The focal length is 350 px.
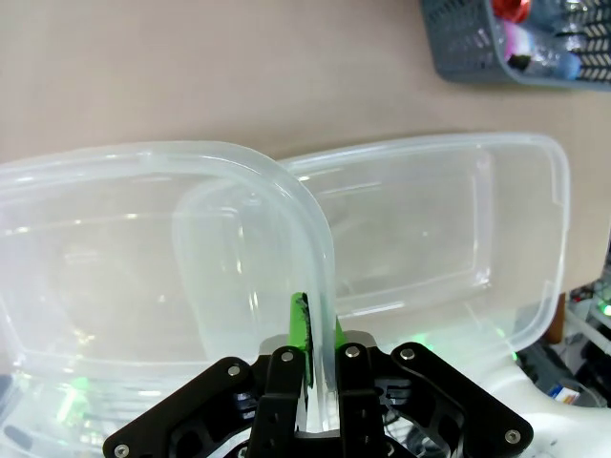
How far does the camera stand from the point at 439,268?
1.173ft

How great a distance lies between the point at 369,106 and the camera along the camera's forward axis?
299 millimetres

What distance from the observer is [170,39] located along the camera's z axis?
0.870 feet

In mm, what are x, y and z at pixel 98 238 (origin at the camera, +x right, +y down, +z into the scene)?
(-205, 2, 302)

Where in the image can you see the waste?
(516, 10)

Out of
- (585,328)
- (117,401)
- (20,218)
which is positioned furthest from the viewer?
(585,328)

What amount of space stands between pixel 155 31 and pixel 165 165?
130 mm

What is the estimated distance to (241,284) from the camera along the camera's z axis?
0.327 m

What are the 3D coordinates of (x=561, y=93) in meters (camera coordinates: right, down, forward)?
(0.301, -0.168, 0.304)

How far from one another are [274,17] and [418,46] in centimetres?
13.7

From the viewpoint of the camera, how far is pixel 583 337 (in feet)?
5.210

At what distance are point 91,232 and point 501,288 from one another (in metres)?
0.463

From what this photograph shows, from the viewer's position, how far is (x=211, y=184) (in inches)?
11.59

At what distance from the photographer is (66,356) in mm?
345

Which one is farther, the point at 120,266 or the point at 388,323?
the point at 388,323

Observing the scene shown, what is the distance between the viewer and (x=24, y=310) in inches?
12.74

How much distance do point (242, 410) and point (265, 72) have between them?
0.894 feet

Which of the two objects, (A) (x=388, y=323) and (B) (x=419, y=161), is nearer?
(B) (x=419, y=161)
